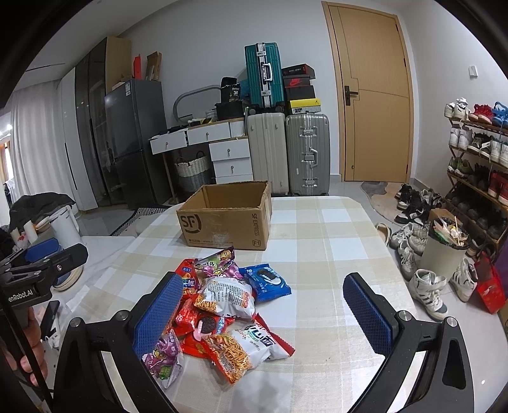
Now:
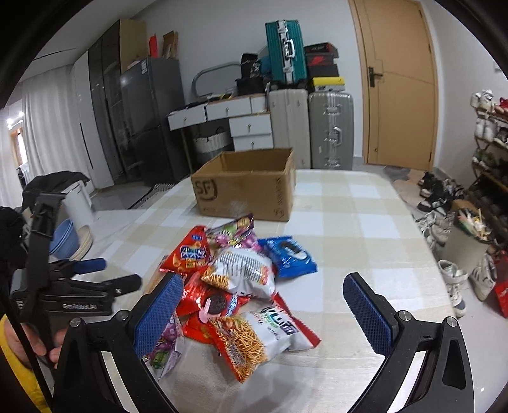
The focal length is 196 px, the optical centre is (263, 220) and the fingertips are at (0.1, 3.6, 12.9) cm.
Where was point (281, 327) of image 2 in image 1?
[261, 341]
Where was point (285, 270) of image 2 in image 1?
[263, 295]
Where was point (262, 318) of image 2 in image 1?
[245, 334]
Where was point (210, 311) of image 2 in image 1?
[203, 331]
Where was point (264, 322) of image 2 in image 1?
[247, 337]
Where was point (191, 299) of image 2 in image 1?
[186, 322]
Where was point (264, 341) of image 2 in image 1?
[248, 352]
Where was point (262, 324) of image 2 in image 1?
[245, 339]
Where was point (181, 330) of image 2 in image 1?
[180, 347]
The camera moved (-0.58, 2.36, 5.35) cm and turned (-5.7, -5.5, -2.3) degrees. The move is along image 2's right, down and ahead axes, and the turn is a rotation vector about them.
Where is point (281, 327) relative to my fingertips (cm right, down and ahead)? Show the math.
Match in image 1: (261, 341)
Lens distortion: too large to triangulate
Depth by eye ≈ 19.0 cm
Right of the camera ≈ 2.0 cm
Down from the camera ≈ 11.7 cm
From the fingertips = (right, down, depth) - fingertips = (2.0, 11.7, 19.0) - (0.1, 3.6, 12.9) = (1.9, 8.1, 6.1) cm
If I closed now, would that point be between the fingertips? no
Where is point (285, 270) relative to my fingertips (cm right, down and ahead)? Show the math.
Match in image 1: (263, 295)
Lens distortion: small
With the camera's turn undone = (263, 295) rotated by (5.7, 5.5, 2.3) degrees = (279, 274)
Shift in x = 279 - 285 = -6 px, too small to triangulate
Depth by eye ≈ 27.8 cm
Right of the camera ≈ 3.2 cm
Down from the camera ≈ 7.4 cm
From the fingertips = (right, down, depth) - fingertips = (3.2, 7.4, 27.8) - (0.1, 3.6, 12.9) = (3.1, 3.8, 14.9) cm
If I closed now, would that point be between the fingertips? no
